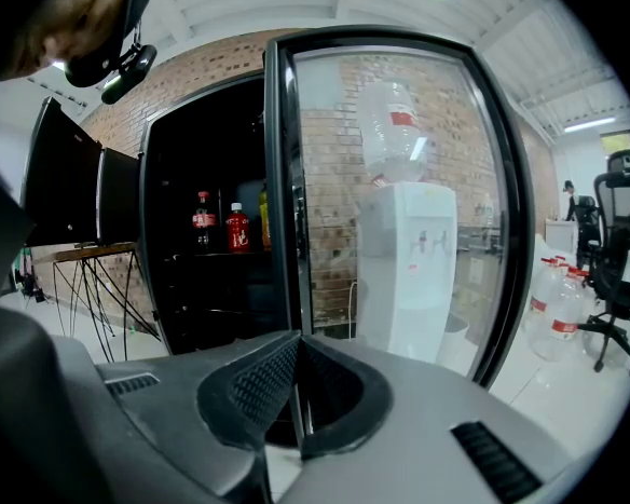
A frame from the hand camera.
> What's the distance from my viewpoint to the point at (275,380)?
The camera is 0.077 metres from the point at (275,380).
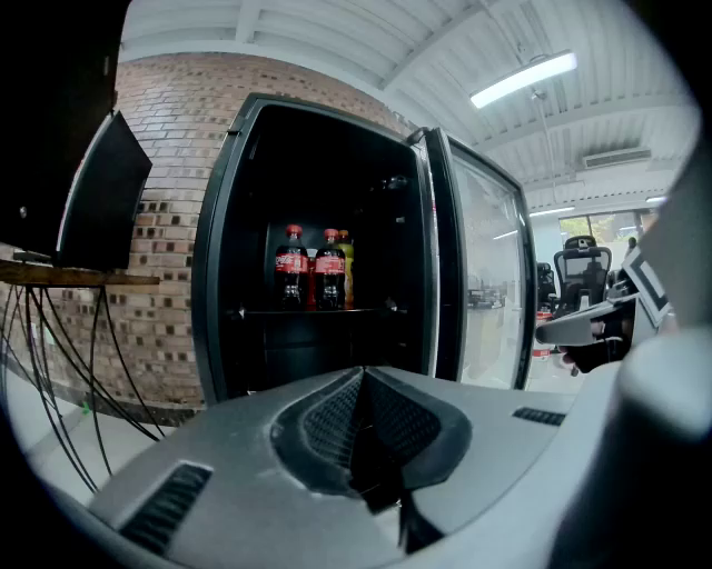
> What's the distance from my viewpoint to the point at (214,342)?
The camera is 0.177 metres from the point at (214,342).
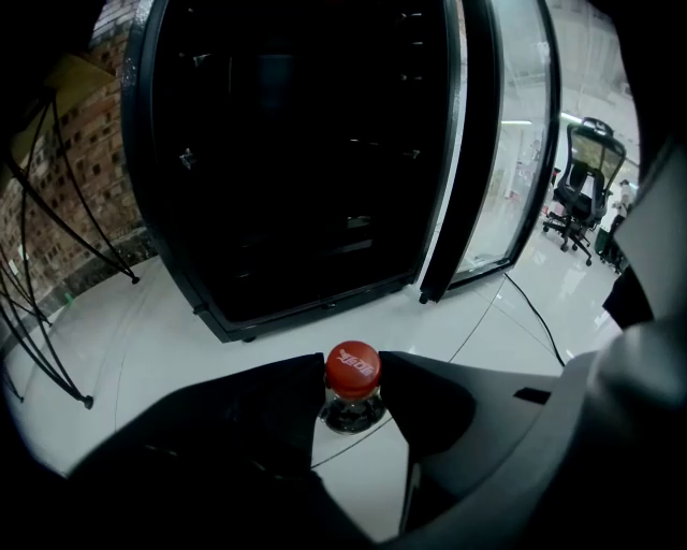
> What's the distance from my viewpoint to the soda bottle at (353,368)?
The camera is 0.079 metres from the soda bottle at (353,368).
